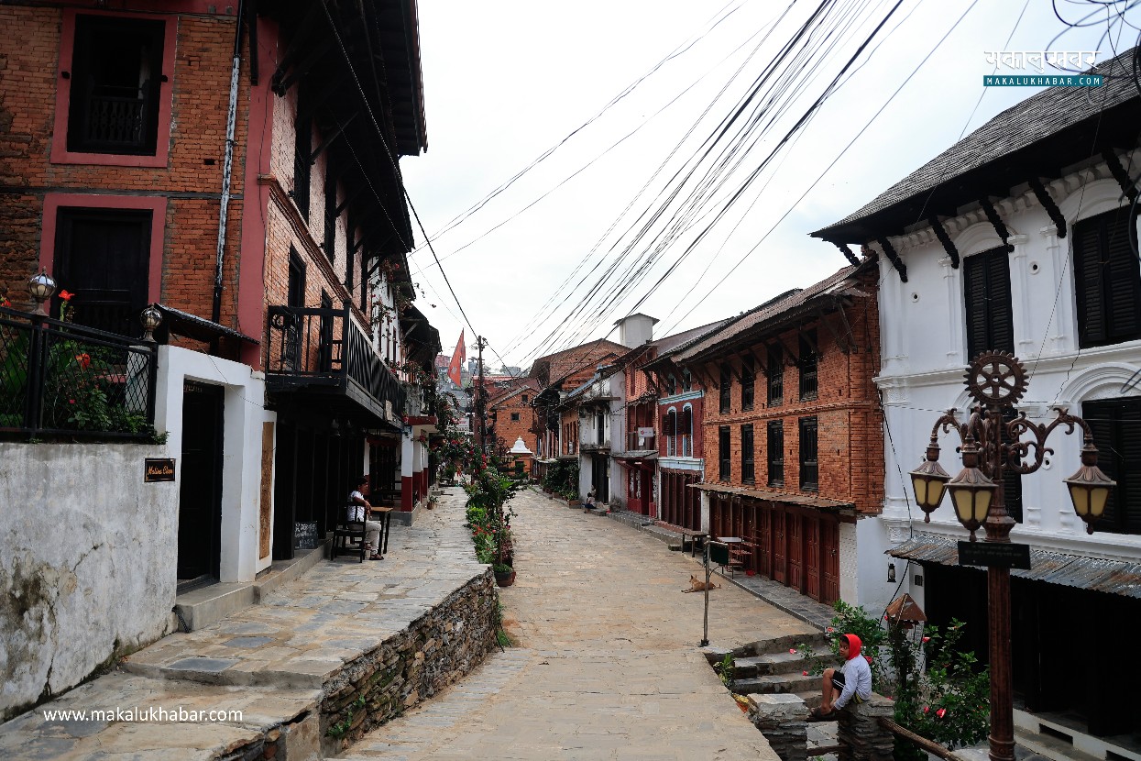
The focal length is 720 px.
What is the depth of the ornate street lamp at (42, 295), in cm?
608.2
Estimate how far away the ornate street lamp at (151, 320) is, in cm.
728.9
